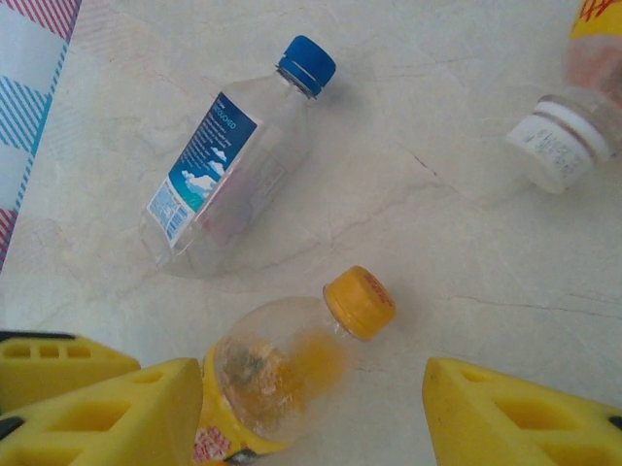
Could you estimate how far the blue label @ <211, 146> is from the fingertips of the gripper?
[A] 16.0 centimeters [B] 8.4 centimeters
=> A
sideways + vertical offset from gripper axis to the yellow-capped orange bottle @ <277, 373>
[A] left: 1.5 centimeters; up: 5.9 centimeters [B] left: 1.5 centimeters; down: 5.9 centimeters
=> B
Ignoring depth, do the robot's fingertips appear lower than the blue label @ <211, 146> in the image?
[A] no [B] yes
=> B
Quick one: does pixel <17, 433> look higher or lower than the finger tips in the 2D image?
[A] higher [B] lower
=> B
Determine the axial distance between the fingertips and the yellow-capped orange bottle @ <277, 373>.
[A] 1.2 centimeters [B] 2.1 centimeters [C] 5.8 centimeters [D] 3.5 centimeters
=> C
